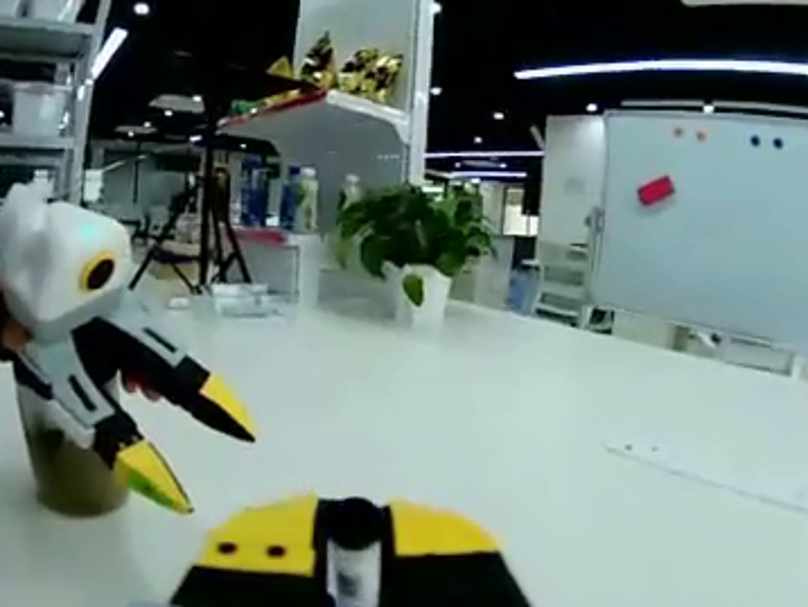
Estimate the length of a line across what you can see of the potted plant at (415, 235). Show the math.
Physical size ≈ 25.7 cm
Edges: (369, 194), (457, 272)
Size in pixels = √((457 - 369)² + (272 - 194)²) = 118 px
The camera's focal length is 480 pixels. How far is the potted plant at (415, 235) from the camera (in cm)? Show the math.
Distance from the camera = focal length × physical size / size in pixels = 480 × 25.7 / 118 = 104.5 cm
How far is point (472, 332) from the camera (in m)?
1.00
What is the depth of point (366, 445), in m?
0.46
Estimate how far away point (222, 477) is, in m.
0.37
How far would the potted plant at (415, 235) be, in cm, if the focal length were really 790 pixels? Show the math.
Distance from the camera = focal length × physical size / size in pixels = 790 × 25.7 / 118 = 172.1 cm
